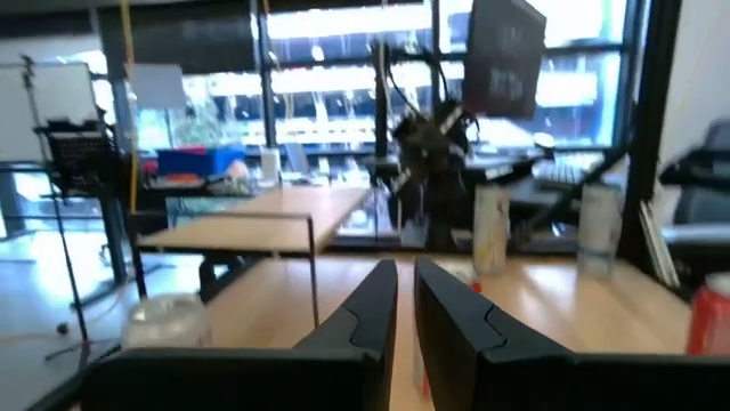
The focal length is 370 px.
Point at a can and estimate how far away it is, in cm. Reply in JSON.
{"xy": [491, 238], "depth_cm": 63.9}
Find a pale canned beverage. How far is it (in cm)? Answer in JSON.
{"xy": [168, 321], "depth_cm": 28.3}
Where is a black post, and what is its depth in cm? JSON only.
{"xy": [659, 66], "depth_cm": 60.4}
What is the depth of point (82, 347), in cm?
197.0
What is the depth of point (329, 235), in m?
0.424
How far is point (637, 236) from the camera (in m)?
0.678
